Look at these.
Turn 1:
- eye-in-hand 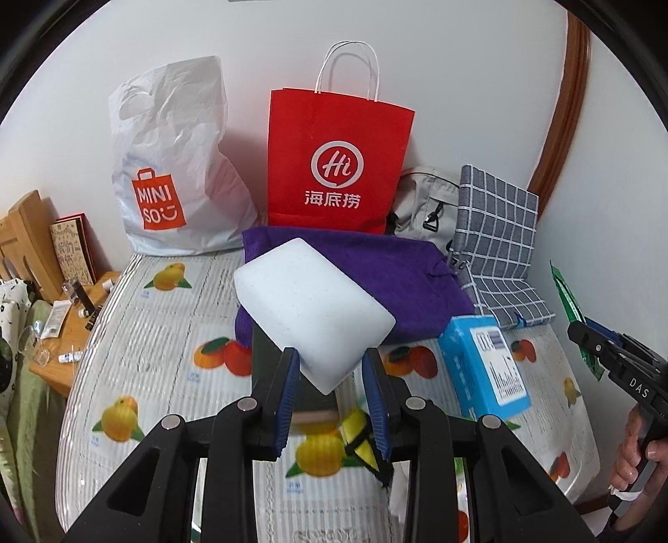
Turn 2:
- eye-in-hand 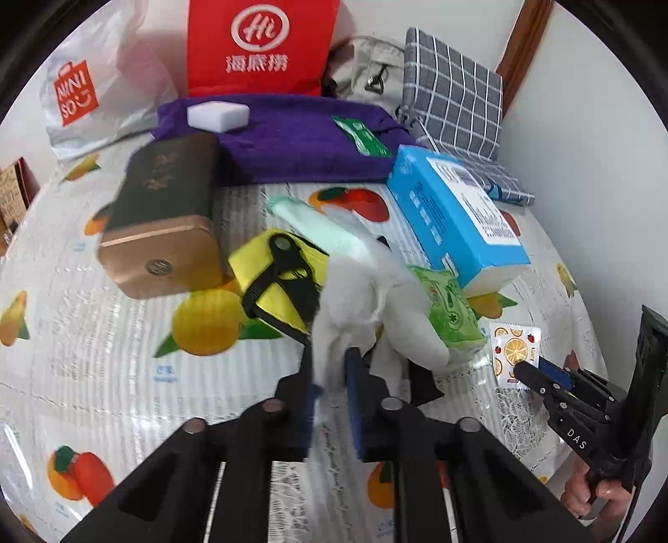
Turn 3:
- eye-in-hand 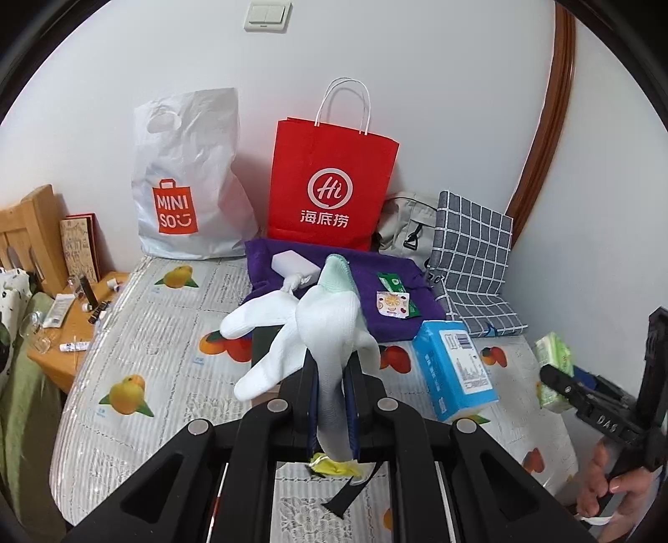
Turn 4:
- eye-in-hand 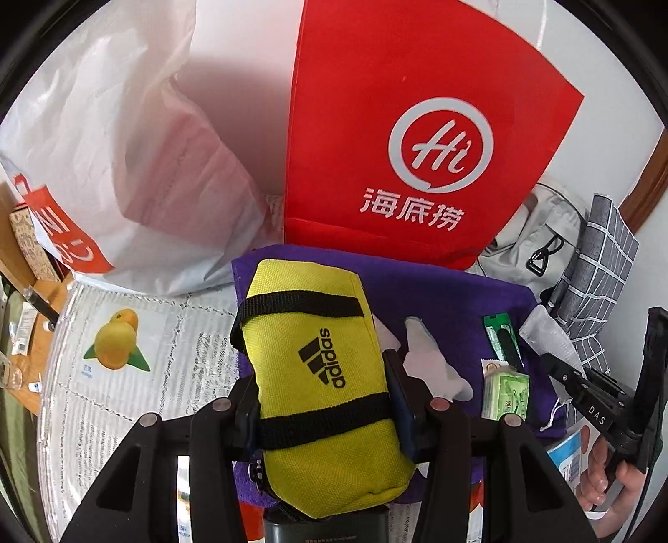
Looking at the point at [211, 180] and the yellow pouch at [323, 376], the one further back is the point at [211, 180].
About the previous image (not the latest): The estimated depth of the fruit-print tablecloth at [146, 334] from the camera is 318mm.
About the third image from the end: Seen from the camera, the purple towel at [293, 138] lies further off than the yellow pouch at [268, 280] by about 139mm.
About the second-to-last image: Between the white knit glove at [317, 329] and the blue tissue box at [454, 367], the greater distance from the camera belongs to the blue tissue box.
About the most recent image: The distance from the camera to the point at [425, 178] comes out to 181mm.
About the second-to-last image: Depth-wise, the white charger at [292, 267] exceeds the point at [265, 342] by 153mm.
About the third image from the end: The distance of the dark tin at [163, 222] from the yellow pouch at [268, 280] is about 73mm.
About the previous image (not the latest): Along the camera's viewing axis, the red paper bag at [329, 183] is 455mm out.
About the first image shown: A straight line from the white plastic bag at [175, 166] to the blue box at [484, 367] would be 476mm long.
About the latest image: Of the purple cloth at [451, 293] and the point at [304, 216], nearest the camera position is the point at [304, 216].
